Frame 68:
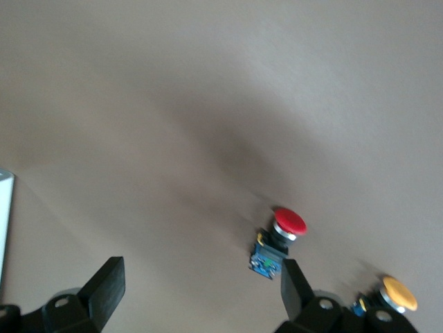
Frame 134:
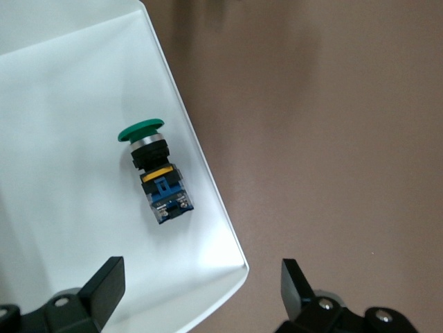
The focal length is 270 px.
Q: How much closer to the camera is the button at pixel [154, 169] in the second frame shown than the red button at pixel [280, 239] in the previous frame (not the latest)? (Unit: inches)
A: 3.7 inches
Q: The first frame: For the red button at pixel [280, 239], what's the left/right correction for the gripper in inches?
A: Right 3.0 inches
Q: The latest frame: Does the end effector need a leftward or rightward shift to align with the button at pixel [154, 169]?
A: Left
